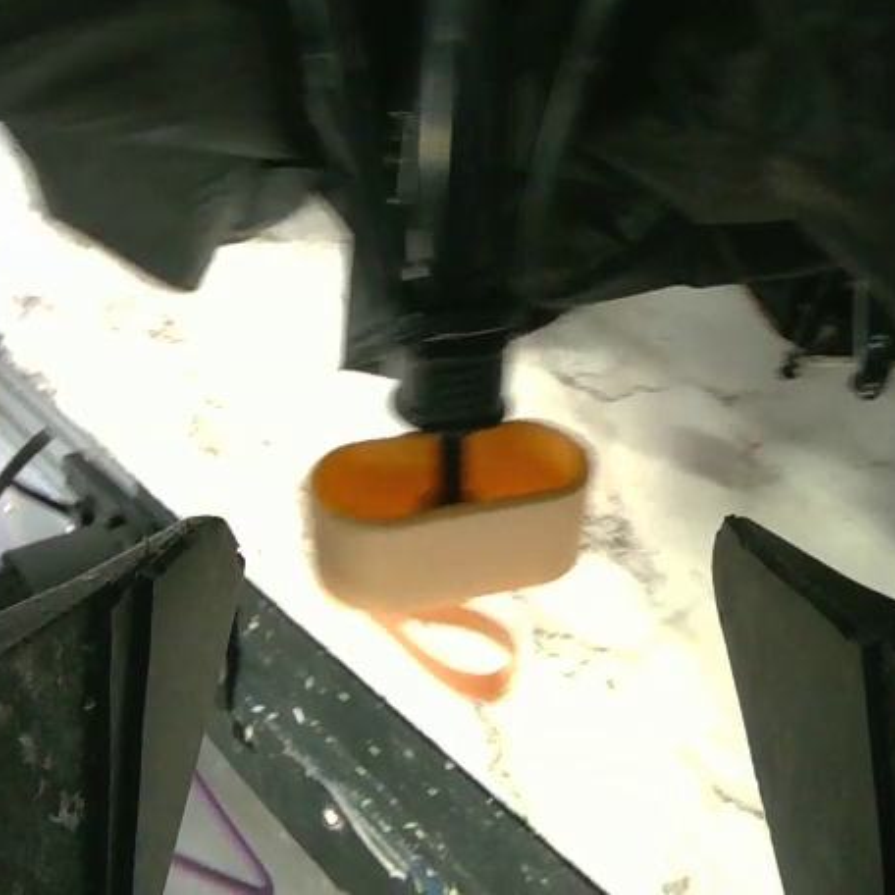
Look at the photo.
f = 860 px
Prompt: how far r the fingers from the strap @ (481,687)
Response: about 5.1 inches

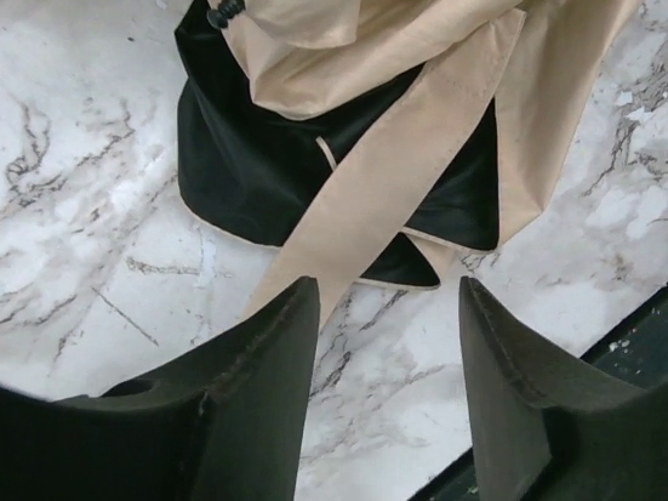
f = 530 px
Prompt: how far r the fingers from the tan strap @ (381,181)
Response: about 1.7 inches

